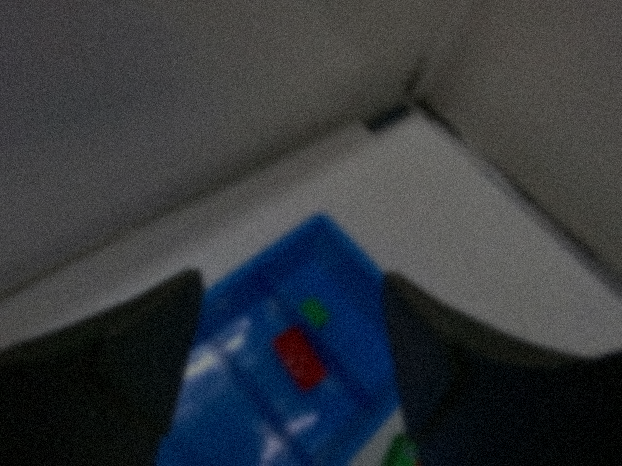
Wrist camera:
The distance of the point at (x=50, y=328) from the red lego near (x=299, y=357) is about 0.267 metres.
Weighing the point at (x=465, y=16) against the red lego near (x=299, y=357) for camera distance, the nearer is the red lego near (x=299, y=357).
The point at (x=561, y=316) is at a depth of 0.539 metres.
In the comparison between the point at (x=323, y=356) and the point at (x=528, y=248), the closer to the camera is the point at (x=323, y=356).
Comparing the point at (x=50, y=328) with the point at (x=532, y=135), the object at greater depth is the point at (x=532, y=135).
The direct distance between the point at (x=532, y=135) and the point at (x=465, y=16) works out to 0.229 metres.
